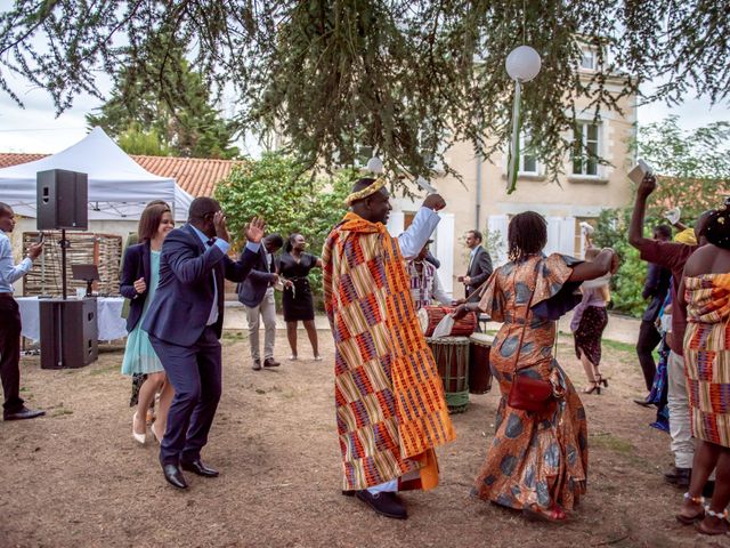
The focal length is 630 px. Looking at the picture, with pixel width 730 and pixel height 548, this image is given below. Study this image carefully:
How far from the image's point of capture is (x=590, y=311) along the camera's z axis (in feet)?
24.4

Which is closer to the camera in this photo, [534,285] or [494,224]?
[534,285]

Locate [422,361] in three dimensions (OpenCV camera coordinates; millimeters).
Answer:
(351, 531, 3842)

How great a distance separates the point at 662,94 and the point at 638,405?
133 inches

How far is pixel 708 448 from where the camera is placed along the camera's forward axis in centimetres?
368

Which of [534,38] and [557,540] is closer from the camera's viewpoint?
[557,540]

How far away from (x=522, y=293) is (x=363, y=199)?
1.14 meters

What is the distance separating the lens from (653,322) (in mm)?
6672

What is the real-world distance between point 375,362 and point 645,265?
13.9 meters

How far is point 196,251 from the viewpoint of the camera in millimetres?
4297

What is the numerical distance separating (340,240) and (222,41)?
2.83 meters

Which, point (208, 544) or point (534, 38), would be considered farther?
point (534, 38)

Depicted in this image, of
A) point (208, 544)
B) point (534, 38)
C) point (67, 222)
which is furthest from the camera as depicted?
point (67, 222)

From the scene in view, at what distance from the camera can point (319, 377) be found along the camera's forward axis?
845 centimetres

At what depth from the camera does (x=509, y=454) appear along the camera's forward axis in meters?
3.91

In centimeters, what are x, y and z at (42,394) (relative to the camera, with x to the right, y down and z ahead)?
(-372, 139, 728)

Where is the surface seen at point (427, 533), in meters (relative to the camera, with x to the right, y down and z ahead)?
(0.36, 1.50, 3.65)

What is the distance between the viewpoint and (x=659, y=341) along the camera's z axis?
7.09 meters

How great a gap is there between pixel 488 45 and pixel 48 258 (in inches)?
329

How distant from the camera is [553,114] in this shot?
6.61m

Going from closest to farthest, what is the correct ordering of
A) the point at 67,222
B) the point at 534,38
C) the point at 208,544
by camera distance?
the point at 208,544, the point at 534,38, the point at 67,222

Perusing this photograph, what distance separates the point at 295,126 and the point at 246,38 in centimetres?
89

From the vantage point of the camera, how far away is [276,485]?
4.45m
